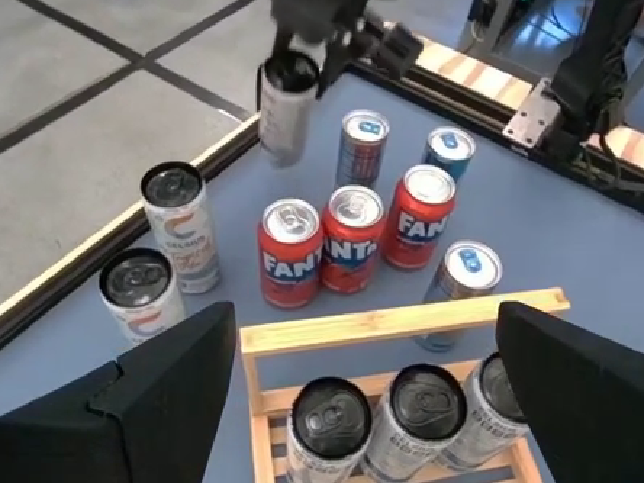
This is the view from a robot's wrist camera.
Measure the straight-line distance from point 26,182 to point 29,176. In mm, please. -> About 25 mm
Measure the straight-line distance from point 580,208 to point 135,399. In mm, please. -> About 710 mm
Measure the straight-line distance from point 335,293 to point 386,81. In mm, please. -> About 410 mm
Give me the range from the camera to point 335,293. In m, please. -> About 0.529 m
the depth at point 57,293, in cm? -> About 49.3 cm
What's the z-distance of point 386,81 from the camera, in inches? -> About 30.2 in
